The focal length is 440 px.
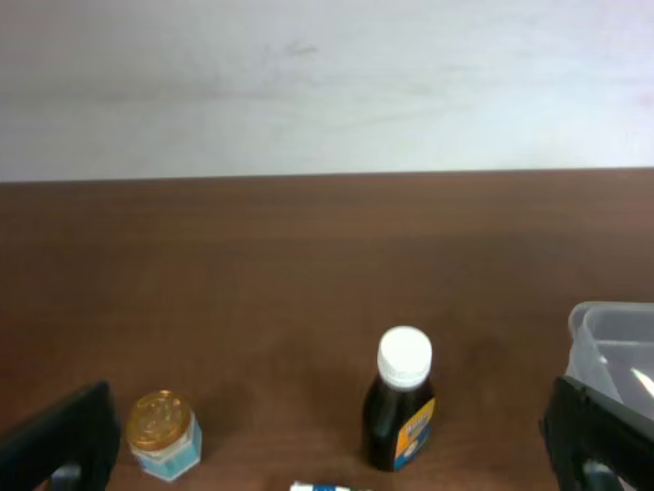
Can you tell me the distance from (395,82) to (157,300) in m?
0.386

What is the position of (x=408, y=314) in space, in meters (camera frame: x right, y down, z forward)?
(0.078, 0.066, 0.424)

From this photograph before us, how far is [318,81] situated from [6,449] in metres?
0.553

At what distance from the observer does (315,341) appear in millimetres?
402

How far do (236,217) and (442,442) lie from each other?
1.191ft

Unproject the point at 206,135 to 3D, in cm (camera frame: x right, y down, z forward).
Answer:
(-16.5, -15.0, 60.8)

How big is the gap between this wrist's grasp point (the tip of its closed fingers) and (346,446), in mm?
254

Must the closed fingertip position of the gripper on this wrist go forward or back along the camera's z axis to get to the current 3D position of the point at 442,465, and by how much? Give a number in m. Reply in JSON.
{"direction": "forward", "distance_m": 0.212}

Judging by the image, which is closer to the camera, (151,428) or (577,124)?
(151,428)

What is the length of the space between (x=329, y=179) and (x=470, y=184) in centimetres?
19.8

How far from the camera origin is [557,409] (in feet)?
0.295

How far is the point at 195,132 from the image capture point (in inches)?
23.86

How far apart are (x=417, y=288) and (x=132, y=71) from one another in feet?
1.450

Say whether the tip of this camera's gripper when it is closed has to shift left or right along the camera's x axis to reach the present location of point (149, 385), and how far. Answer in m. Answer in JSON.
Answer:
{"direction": "left", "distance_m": 0.149}

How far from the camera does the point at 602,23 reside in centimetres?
51.6

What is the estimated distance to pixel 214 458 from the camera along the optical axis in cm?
31.9

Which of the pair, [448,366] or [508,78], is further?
[508,78]

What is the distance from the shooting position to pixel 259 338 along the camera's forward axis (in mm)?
406

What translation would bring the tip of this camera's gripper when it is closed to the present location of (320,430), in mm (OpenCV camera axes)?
(-5, 105, 237)

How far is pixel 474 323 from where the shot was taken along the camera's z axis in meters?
0.411

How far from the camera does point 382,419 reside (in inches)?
10.59

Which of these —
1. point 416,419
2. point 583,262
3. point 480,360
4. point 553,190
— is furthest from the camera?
point 553,190

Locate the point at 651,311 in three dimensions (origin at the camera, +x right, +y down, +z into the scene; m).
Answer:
(0.212, 0.043, 0.281)

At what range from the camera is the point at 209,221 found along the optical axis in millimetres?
559

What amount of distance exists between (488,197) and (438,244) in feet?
0.433

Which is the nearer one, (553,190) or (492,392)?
(492,392)

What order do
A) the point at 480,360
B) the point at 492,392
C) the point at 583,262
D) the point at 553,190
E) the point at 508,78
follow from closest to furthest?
the point at 492,392 → the point at 480,360 → the point at 583,262 → the point at 508,78 → the point at 553,190
